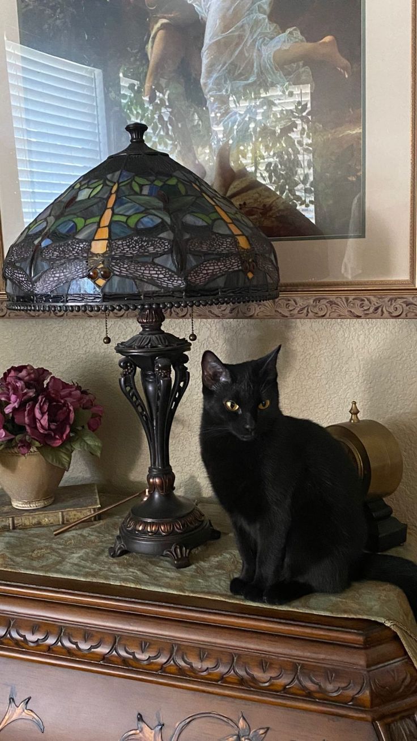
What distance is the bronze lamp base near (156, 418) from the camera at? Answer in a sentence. The bronze lamp base near (156, 418) appears at a camera distance of 1.43 metres.
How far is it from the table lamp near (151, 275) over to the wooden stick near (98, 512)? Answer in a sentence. Going straight from the table lamp near (151, 275) to the wooden stick near (98, 512) covers 0.50 metres.
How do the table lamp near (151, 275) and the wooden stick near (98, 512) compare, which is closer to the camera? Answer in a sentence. Looking at the table lamp near (151, 275) and the wooden stick near (98, 512), the camera sits closer to the table lamp.
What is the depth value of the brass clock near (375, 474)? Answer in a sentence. The depth of the brass clock near (375, 474) is 1.44 metres.
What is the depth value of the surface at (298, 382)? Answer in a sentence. The surface at (298, 382) lies at roughly 1.64 metres from the camera.
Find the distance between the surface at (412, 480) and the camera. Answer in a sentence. The range from the camera to the surface at (412, 480) is 1.60 metres.
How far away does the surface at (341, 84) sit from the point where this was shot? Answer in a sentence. The distance between the lens and the surface at (341, 84) is 1.50 metres.
